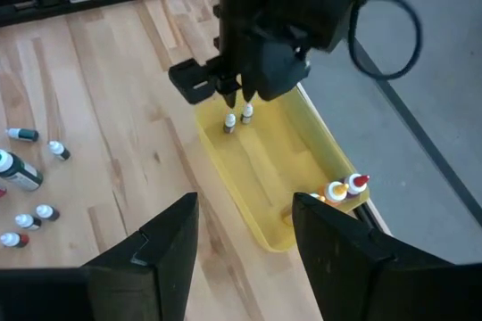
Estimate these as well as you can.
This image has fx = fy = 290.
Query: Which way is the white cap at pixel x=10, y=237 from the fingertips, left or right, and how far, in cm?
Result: Laterally, the white cap at pixel x=10, y=237 lies away from the gripper tips by 29.9 cm to the left.
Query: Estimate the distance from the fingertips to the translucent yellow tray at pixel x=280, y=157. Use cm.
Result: Right now, the translucent yellow tray at pixel x=280, y=157 is 42.3 cm from the gripper tips.
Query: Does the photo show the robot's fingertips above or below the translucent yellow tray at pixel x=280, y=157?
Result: The robot's fingertips appear below the translucent yellow tray at pixel x=280, y=157 in the photo.
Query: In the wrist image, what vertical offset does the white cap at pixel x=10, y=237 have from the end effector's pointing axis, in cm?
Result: In the end effector frame, the vertical misalignment between the approach axis and the white cap at pixel x=10, y=237 is 18.1 cm down.
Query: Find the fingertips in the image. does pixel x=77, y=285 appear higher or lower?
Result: Pixel x=77, y=285 is lower in the image.
